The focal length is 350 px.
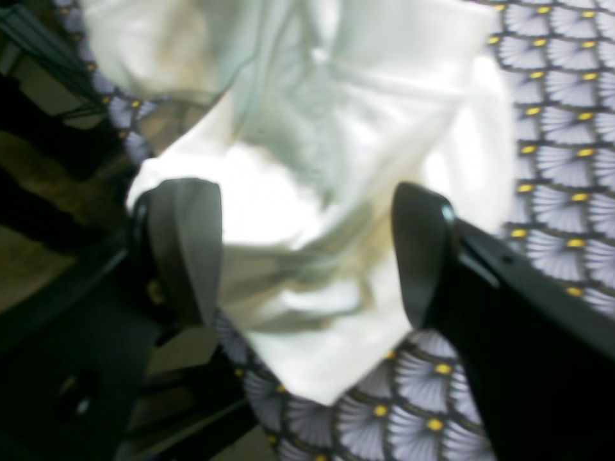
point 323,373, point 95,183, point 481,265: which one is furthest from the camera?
point 95,183

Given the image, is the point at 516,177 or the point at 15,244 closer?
the point at 516,177

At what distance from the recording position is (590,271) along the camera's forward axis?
0.183 m

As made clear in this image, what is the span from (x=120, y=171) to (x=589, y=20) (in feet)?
3.843

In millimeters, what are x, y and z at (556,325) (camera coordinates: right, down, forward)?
(40, 15, 56)

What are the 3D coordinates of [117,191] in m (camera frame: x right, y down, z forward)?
(-0.592, -0.123, 1.091)

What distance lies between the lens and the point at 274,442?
185mm

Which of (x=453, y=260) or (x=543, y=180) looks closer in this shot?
(x=453, y=260)

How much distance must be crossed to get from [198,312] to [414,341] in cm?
13.6

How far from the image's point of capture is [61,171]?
1144 millimetres

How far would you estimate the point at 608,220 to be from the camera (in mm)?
188

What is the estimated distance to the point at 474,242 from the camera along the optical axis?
0.079m

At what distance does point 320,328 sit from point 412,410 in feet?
0.217

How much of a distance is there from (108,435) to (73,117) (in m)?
1.359

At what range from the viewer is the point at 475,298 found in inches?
2.92

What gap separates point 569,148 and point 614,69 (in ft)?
0.205

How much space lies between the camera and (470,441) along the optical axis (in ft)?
0.560

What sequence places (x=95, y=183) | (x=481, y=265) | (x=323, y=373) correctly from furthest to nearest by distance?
(x=95, y=183)
(x=323, y=373)
(x=481, y=265)

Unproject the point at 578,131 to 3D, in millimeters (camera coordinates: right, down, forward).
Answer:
(158, -58, 204)

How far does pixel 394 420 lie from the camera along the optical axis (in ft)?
0.584

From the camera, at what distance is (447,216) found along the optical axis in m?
0.080

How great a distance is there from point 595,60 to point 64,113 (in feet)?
4.558

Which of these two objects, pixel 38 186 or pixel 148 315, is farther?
pixel 38 186
